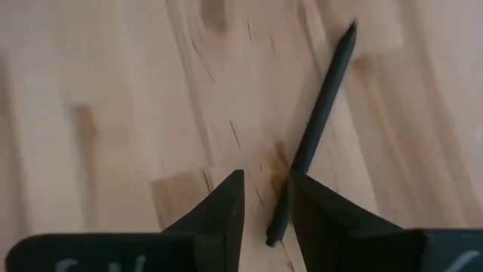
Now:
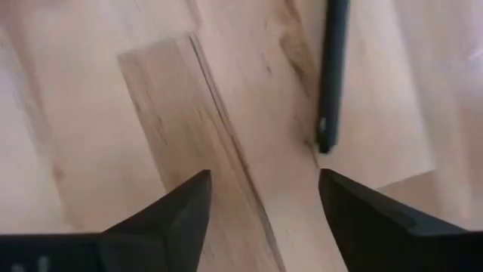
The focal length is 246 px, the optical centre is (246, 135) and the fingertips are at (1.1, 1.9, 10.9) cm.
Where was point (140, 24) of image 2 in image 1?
[170, 158]
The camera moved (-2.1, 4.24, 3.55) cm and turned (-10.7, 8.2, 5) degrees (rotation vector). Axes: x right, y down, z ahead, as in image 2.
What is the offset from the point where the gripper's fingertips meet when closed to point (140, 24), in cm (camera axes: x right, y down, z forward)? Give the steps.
In image 1: (170, 158)
Lens distortion: small
Corrected for the turn = (170, 158) rotated by (10.7, -8.2, -5) degrees = (130, 120)
Parallax in y = 120 - 24 = 96 px
Pixels from centre = 120 - 135 = -15 px
Depth = (focal length * move down - pixels from centre * move ahead) / parallax = (246 * 4.24 - (-15) * 3.55) / 96 = (1043.04 - (-53.25)) / 96 = 1096.29 / 96 = 11.4 cm
Right of the camera = (x - centre x) * depth / focal length = (140 - 246) * 11.4 / 246 = -4.9 cm
Down from the camera = (y - centre y) * depth / focal length = (24 - 135) * 11.4 / 246 = -5.1 cm
Offset = (right, down, depth) - fingertips = (-4.9, -5.1, 11.4) - (1.1, 1.9, 10.9) = (-6.0, -7.0, 0.5) cm
Would closing now pinch that exact spot? no
